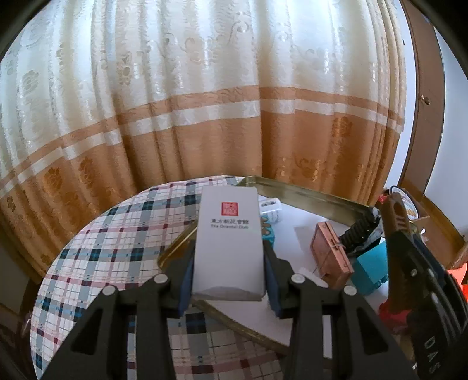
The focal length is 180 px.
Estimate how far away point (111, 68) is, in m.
0.24
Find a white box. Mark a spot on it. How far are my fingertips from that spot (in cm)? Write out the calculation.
Where the fingertips would meet: at (228, 246), depth ≈ 13.1 cm
White box: at (228, 269), depth ≈ 9.3 cm
Forward = object depth - fingertip depth = 9.3 - 13.1 = -3.8 cm
Right of the fingertips ≈ 0.0 cm
Down from the fingertips ≈ 0.4 cm
Straight-line distance = sqrt(forward^2 + right^2 + down^2) = sqrt((-3.8)^2 + 0.0^2 + 0.4^2) = 3.8 cm
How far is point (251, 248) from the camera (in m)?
0.10
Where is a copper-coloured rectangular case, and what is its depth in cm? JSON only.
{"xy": [335, 269], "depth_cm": 14.4}
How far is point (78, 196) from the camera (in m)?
0.46
